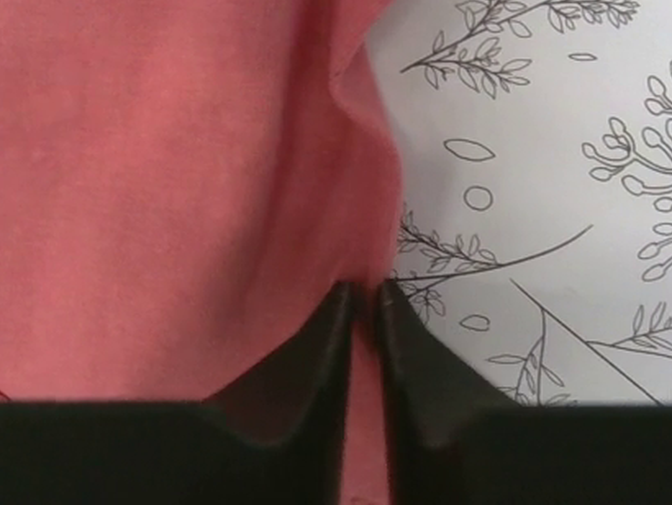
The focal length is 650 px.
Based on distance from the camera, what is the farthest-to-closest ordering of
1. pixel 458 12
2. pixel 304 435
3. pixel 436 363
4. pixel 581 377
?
pixel 581 377, pixel 458 12, pixel 436 363, pixel 304 435

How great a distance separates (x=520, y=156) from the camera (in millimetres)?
141

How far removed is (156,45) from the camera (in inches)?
5.40

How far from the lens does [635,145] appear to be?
0.138 m

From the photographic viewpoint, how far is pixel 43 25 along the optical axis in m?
0.136

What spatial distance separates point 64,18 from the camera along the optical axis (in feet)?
0.447

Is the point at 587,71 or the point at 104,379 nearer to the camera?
the point at 587,71

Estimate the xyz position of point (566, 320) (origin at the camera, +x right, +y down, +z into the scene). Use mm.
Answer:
(55, 16, 152)

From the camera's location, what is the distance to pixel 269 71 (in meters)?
0.136

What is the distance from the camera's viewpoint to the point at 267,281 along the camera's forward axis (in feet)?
0.505

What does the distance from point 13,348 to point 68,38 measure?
0.075 metres

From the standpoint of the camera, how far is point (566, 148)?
0.459ft

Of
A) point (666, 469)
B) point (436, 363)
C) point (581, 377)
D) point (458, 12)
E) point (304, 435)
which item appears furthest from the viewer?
point (581, 377)

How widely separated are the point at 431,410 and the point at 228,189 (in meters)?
0.082

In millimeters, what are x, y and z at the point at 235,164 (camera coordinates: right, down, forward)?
(-22, -19, 141)

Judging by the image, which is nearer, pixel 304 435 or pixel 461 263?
pixel 304 435

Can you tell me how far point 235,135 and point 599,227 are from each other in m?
0.084

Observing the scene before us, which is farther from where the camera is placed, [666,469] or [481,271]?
[481,271]

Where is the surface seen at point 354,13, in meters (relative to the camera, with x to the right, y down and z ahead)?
(0.004, -0.050, 0.133)

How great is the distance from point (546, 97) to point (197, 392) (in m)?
0.107

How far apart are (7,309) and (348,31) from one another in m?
0.104

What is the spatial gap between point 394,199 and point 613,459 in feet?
0.373

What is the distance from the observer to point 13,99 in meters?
0.142
